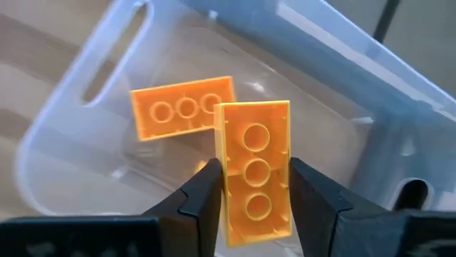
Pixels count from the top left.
To bring the tool in line with the orange block located at 173,107, nudge it left.
To point right at the yellow-orange block located at 251,123, I need to shift zero centimetres to the left and two centimetres up.
In the gripper's camera frame, the direction toward the orange block located at 173,107 is up.
